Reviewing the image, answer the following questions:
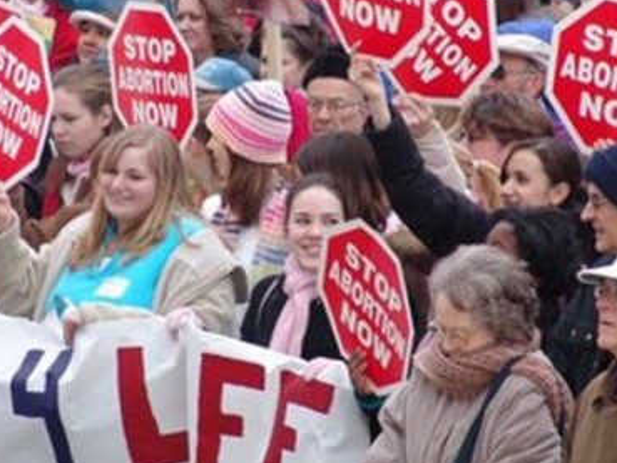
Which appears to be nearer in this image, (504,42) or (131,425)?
(131,425)

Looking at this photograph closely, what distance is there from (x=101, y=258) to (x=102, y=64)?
174 inches

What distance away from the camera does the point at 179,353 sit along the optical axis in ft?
64.5

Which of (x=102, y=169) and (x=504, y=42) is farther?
(x=504, y=42)

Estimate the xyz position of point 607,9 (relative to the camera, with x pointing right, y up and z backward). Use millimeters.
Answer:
(952, 707, -19621)

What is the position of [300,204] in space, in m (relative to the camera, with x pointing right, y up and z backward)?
(-0.03, 0.08, -18.90)

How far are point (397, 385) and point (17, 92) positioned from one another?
13.0 ft

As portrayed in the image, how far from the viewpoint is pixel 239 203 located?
21.0m

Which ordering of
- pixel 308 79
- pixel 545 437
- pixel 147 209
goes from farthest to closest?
pixel 308 79, pixel 147 209, pixel 545 437

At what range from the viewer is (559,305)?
1832cm

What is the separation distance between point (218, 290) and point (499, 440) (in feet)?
10.9

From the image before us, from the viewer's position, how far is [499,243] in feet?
59.7

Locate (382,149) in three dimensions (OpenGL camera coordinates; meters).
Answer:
(0.23, 0.25, -18.99)

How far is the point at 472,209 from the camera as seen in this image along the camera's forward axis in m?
19.2

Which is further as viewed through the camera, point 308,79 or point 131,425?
point 308,79

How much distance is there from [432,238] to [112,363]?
1.34m

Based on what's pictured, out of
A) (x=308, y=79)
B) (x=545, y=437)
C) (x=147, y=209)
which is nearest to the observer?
(x=545, y=437)

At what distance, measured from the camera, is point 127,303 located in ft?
65.1

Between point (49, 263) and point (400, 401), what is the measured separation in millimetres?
3567

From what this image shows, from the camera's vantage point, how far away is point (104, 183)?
19803 millimetres

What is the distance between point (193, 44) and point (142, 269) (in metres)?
6.12

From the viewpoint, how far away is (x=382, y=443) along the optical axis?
17.2 meters
